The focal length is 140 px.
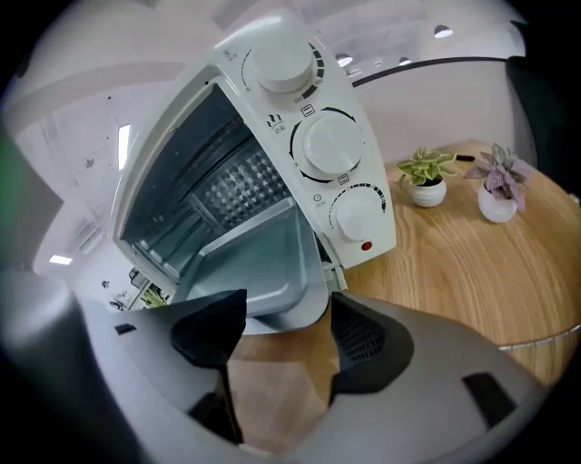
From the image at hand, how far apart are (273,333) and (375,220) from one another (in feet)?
0.596

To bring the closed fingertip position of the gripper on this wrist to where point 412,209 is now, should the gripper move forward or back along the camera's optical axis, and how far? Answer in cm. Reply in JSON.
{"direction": "forward", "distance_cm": 7.5}

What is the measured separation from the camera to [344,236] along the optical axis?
12.7 centimetres

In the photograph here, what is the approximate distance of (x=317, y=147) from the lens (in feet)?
0.264

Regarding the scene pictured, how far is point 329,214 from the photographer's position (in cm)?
11.4

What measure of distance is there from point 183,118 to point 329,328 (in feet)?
0.819

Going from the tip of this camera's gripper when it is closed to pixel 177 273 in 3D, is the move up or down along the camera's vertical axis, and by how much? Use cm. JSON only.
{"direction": "down", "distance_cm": 5.1}

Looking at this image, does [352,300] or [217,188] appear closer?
[352,300]

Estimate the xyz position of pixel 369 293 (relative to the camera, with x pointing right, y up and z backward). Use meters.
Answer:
(0.092, -0.078, -0.136)

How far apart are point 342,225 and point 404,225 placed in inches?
5.56

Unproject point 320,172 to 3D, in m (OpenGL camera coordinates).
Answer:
(0.023, 0.039, -0.095)

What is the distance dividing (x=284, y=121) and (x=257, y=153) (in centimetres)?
26.6

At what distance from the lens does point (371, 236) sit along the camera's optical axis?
126 millimetres

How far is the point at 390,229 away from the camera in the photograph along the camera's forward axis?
0.122 metres

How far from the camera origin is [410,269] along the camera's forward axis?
125mm

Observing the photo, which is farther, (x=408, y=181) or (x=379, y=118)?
(x=379, y=118)

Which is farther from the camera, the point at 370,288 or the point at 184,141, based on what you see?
the point at 370,288

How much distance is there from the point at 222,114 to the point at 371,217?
0.572 ft

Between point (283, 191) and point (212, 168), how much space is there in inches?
7.34

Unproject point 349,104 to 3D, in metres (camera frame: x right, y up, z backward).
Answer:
(0.040, 0.082, -0.069)

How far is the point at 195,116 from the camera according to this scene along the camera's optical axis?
0.086 metres

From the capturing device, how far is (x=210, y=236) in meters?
0.377

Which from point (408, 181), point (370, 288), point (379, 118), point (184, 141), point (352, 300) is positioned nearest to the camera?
point (352, 300)

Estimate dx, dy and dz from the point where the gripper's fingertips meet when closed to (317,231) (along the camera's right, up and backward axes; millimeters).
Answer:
(34, 48, -25)

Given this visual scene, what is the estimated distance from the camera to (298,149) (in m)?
0.087

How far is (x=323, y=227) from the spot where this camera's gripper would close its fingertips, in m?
0.066

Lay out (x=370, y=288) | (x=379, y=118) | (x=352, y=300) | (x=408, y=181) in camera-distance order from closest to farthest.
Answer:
1. (x=352, y=300)
2. (x=370, y=288)
3. (x=408, y=181)
4. (x=379, y=118)
